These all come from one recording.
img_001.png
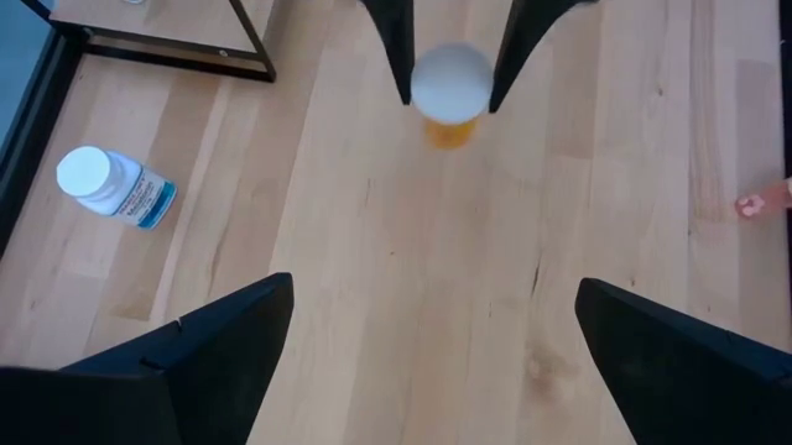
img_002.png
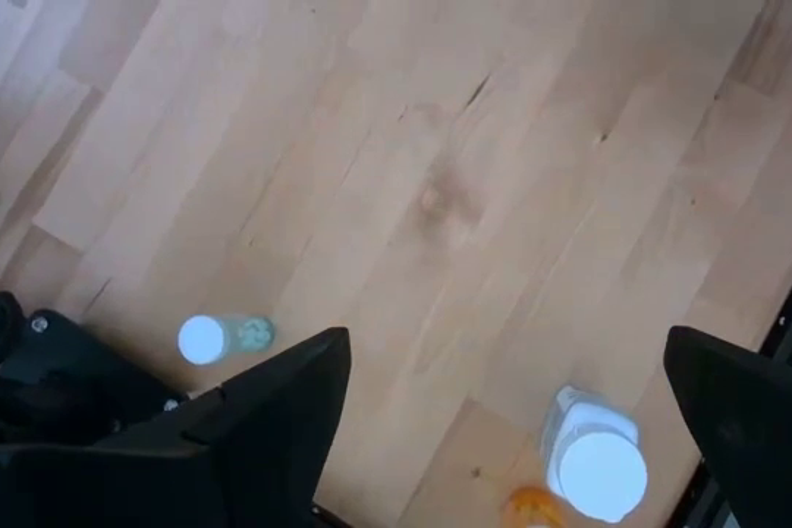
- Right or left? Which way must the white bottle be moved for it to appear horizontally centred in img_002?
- right
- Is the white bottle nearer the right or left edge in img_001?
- left
